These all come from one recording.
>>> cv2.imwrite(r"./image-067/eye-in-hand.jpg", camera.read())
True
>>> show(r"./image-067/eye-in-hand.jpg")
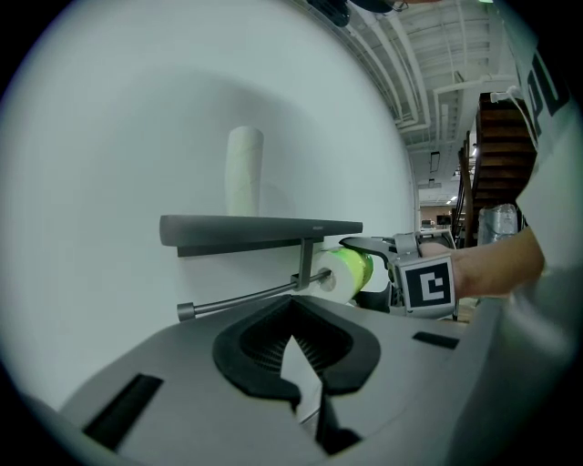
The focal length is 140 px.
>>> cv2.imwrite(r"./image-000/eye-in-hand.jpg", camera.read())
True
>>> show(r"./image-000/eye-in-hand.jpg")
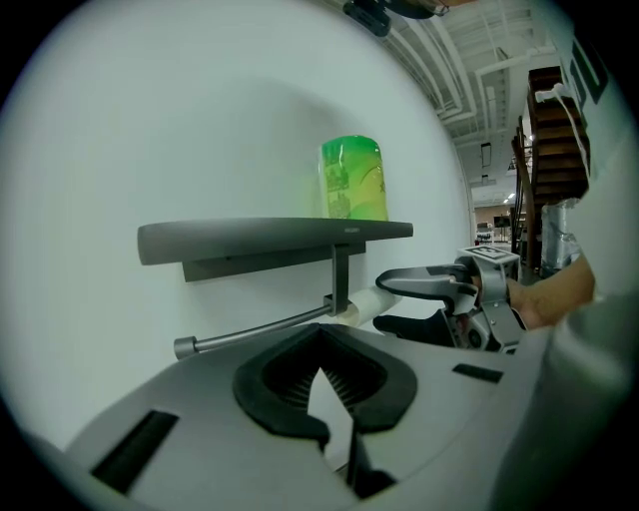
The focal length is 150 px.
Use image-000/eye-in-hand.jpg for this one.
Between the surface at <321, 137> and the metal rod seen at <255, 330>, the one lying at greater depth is the surface at <321, 137>.
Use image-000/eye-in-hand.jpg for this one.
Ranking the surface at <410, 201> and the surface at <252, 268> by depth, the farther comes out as the surface at <410, 201>.
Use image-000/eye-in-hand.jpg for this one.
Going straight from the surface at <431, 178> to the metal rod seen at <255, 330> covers 31.9 inches.
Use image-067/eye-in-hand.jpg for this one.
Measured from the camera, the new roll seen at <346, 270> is 7.0 inches away.
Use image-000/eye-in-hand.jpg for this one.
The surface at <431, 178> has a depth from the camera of 21.2 inches.
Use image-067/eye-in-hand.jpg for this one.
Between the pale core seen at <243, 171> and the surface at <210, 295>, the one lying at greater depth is the surface at <210, 295>.
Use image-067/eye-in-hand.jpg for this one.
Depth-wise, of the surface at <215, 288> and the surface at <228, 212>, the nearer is the surface at <228, 212>.
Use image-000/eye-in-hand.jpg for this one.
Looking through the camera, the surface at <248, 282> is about 6.6 inches away.
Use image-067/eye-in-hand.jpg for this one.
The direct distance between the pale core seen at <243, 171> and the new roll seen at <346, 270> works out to 6.9 inches.
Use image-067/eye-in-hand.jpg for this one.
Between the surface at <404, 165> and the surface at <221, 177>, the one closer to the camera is the surface at <221, 177>.
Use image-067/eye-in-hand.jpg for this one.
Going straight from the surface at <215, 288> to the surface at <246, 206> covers 5.2 inches.
